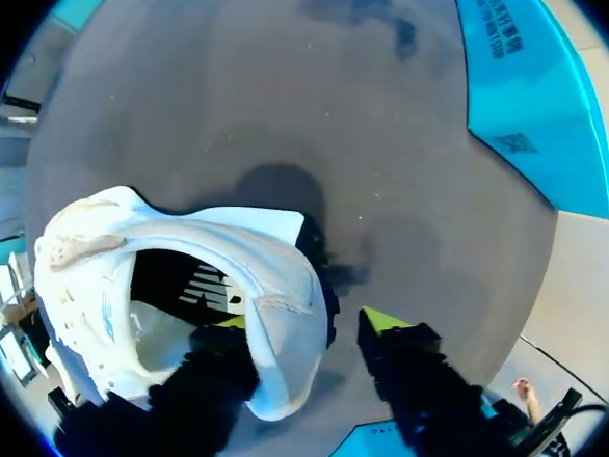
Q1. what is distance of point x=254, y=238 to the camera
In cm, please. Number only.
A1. 9.8

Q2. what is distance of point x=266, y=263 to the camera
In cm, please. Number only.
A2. 8.3

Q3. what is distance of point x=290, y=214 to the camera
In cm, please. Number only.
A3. 14.7

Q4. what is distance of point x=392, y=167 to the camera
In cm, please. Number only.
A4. 16.2

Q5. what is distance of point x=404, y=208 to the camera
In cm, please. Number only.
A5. 16.8

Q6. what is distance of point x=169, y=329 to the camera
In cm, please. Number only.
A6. 11.5

